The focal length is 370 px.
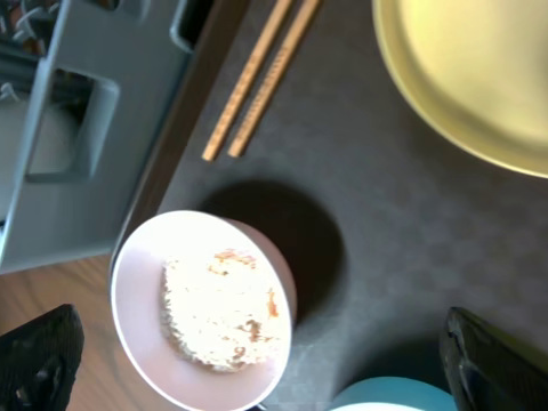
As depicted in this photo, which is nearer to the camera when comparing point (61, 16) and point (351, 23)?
point (61, 16)

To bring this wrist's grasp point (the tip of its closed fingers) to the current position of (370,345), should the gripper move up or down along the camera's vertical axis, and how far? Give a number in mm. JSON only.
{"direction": "down", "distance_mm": 49}

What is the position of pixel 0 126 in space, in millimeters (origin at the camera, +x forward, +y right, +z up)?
(204, -157, 46)

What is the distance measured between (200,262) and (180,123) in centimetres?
9.4

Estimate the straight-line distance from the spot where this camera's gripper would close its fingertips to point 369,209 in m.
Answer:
0.137

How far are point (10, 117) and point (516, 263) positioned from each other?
29.2cm

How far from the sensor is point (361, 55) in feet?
0.682

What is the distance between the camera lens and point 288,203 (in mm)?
231

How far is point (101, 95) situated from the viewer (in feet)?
0.672

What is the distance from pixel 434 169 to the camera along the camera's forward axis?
0.201 meters

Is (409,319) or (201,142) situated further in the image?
(201,142)

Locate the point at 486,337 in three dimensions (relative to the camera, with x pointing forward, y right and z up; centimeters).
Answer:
(8.0, 4.5, -2.8)

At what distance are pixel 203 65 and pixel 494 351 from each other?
222mm

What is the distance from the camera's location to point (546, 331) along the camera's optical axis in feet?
0.624

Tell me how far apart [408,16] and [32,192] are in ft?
0.709

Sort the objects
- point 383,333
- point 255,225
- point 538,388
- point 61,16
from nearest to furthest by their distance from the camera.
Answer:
1. point 538,388
2. point 61,16
3. point 383,333
4. point 255,225

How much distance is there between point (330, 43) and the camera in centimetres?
21.3

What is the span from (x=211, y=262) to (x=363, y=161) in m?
0.115

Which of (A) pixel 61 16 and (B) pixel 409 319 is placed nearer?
(A) pixel 61 16

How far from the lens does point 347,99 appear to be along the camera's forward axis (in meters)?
0.213

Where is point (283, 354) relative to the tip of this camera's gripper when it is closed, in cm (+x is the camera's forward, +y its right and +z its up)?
(9.6, 0.9, -4.2)

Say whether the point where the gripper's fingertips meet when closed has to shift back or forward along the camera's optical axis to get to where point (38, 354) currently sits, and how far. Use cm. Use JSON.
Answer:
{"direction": "back", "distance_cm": 1.9}

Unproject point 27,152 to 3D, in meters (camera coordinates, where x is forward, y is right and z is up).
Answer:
(0.178, -0.123, 0.027)

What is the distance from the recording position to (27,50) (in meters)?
0.293

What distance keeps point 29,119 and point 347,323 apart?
0.677ft

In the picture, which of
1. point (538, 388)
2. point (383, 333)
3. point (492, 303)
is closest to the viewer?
point (538, 388)

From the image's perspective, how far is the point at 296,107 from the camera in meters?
0.224
